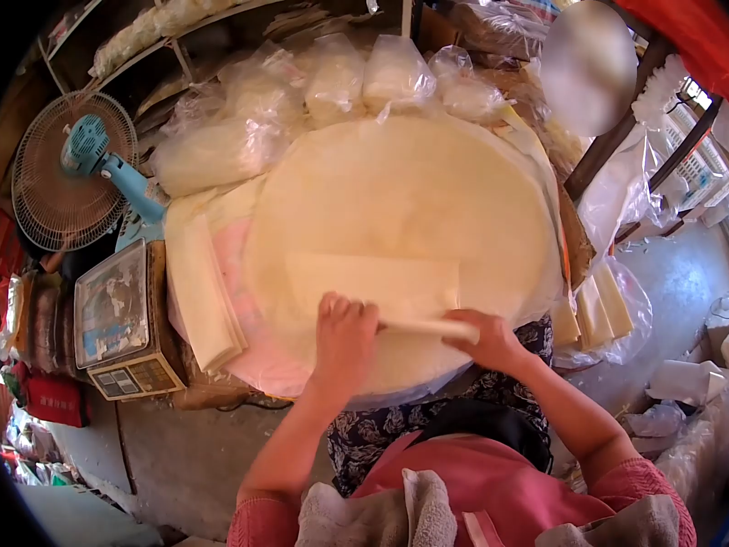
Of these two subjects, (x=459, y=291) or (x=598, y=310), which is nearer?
(x=459, y=291)

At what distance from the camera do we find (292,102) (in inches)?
23.60

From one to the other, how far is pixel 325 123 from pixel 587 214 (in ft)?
2.020

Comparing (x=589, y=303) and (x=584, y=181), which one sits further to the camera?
(x=589, y=303)

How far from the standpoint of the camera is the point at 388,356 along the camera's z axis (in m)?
0.398

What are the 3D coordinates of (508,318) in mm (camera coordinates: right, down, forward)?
(252, 79, 443)

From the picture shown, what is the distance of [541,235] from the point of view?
0.476m

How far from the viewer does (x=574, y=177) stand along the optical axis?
1.464ft

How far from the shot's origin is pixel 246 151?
515 mm

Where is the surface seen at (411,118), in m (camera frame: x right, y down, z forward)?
(0.103, -0.361, 0.578)

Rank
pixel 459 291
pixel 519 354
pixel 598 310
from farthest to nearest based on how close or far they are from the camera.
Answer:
1. pixel 598 310
2. pixel 459 291
3. pixel 519 354

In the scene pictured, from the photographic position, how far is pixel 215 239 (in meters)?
0.521

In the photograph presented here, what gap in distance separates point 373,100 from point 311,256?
1.423 feet

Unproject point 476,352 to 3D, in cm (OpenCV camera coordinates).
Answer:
(15.0, 10.7, 34.8)

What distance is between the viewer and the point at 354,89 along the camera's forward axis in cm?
54.9

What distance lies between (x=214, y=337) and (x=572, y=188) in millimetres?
737

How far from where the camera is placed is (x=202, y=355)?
0.396m

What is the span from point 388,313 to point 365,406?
0.619ft

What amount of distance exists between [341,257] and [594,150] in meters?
0.522

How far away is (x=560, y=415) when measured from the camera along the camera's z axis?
0.881 ft

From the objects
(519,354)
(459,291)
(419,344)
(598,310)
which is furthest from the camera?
(598,310)

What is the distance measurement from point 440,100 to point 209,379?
817 millimetres

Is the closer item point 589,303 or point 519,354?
point 519,354
